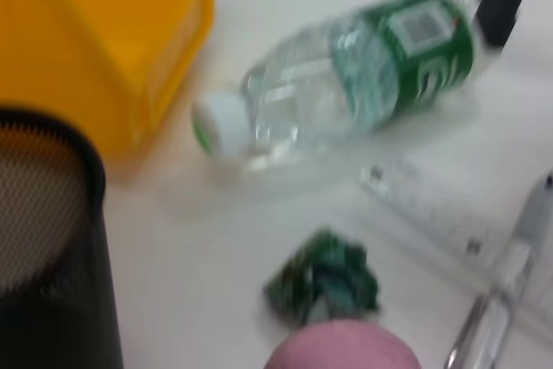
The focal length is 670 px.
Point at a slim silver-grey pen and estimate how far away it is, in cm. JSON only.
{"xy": [480, 341], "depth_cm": 25.3}
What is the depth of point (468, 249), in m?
0.282
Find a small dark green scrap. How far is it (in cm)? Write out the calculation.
Position in the image: (325, 283)
Endpoints: (267, 284), (368, 270)
Size in pixels = √((368 − 267)² + (284 − 270)²) = 102 px
Physical size ≈ 4.0 cm
Depth = focal length × physical size / size in pixels = 670 × 4.0 / 102 = 26.3 cm
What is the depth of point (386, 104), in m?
0.344
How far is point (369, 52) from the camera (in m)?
0.338
